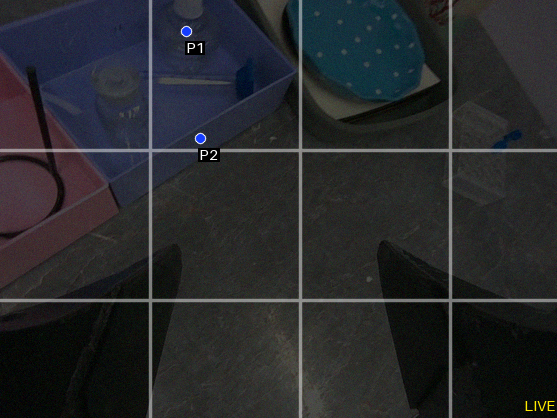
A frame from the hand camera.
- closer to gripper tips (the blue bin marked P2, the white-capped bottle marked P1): the blue bin
